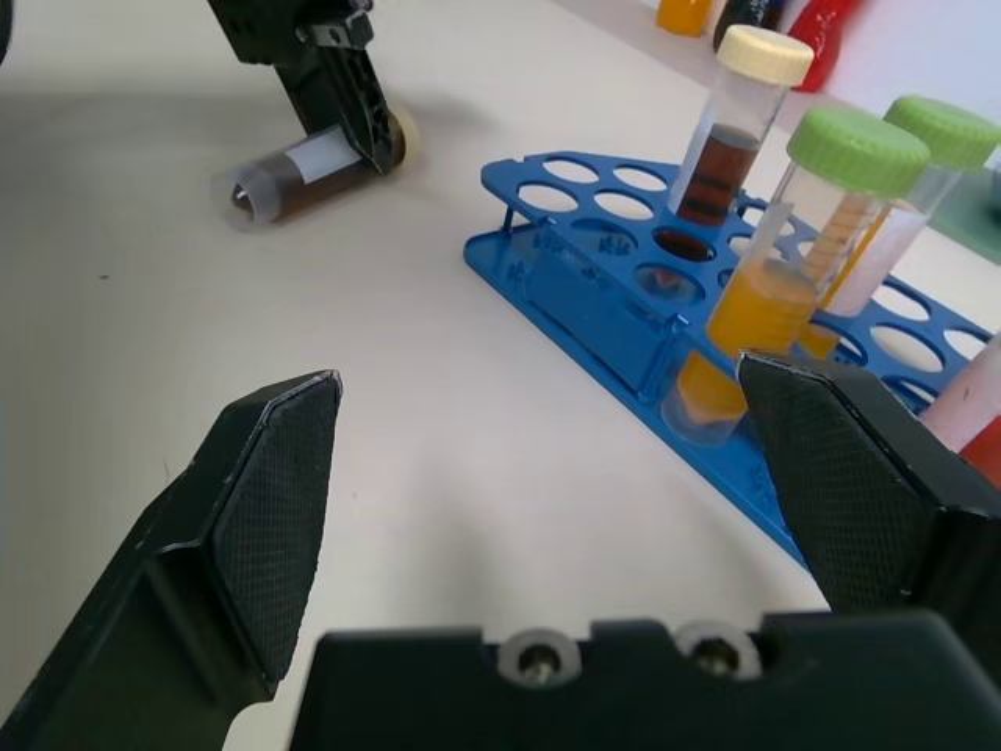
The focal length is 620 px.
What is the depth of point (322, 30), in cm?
24.9
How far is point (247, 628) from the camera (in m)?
0.065
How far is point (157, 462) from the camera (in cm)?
17.7
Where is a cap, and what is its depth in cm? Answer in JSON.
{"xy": [861, 152], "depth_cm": 15.5}
